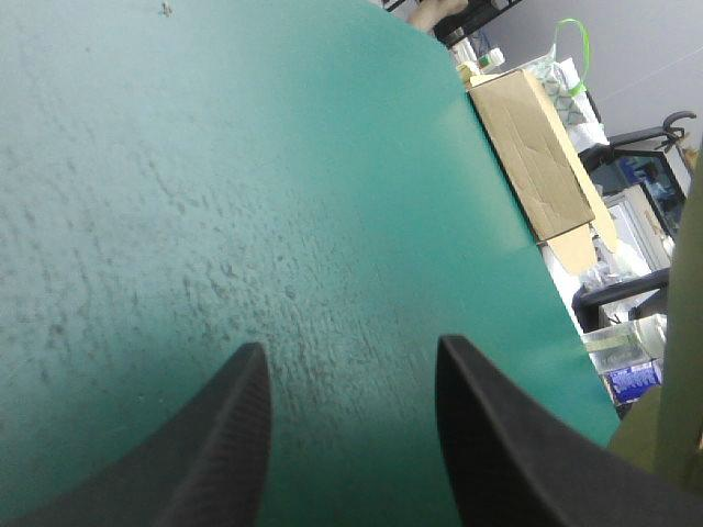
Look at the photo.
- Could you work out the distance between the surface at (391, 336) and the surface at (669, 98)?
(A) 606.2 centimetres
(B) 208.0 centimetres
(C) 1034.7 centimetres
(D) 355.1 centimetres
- (D) 355.1 centimetres
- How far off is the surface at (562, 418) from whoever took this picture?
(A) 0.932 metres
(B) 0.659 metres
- (B) 0.659 metres
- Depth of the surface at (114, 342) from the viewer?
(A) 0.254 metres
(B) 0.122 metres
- (A) 0.254 metres
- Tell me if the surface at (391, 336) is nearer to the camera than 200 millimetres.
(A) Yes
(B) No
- (B) No
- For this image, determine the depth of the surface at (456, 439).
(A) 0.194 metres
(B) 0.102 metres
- (B) 0.102 metres
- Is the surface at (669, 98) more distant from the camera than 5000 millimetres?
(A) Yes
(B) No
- (B) No
